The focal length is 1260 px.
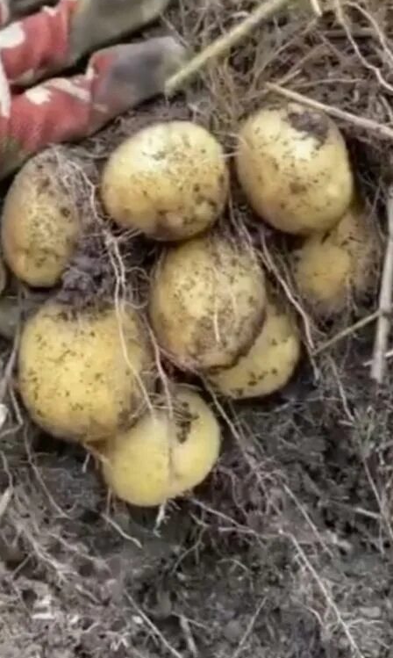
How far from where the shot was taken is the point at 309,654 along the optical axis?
2.81ft

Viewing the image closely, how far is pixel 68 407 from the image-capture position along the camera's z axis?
773 millimetres

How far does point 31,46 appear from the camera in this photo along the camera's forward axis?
798mm

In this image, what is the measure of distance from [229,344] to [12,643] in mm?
226

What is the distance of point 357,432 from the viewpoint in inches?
33.4

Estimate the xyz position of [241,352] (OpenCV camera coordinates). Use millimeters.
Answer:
(28, 15, 782)

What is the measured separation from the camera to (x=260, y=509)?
2.79ft

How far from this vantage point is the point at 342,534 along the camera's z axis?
87 centimetres

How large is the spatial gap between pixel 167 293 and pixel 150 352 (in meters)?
0.04

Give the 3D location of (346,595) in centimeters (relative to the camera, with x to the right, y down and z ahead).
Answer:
(10, 18, 84)

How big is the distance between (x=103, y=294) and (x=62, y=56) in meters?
0.16

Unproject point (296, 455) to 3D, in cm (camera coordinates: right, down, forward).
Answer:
(7, 9, 87)

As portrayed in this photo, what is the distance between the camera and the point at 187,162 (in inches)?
29.7

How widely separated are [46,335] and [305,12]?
10.8 inches

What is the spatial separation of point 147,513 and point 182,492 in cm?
5

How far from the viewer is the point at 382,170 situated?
0.83 meters

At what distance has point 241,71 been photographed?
84 centimetres

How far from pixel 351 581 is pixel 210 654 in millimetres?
108
